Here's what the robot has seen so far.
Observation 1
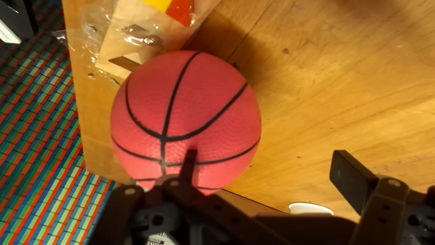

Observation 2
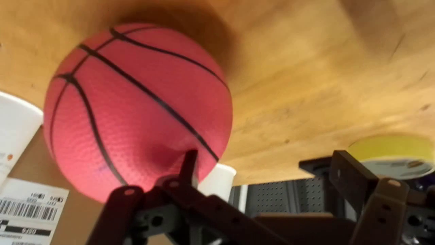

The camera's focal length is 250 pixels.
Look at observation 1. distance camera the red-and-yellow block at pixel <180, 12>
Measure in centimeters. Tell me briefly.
About 15.3 cm from the camera.
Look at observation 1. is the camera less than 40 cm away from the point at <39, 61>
no
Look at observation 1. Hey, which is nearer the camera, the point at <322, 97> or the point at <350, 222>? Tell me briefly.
the point at <350, 222>
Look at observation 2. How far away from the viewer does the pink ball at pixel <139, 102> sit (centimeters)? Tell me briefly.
Around 13.2 cm.
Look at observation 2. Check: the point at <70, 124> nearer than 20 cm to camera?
yes
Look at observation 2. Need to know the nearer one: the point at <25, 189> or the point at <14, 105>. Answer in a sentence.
The closer one is the point at <14, 105>.
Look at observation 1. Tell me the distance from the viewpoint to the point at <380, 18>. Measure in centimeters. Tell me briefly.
Estimated at 15.5 cm.
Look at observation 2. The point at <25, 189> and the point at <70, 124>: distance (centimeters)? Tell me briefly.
Around 30.5 cm, point to point.
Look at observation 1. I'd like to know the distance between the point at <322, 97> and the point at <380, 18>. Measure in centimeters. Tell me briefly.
8.4 cm
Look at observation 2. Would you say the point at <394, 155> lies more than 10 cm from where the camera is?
yes
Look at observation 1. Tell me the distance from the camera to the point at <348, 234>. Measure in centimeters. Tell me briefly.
8.6 cm from the camera.
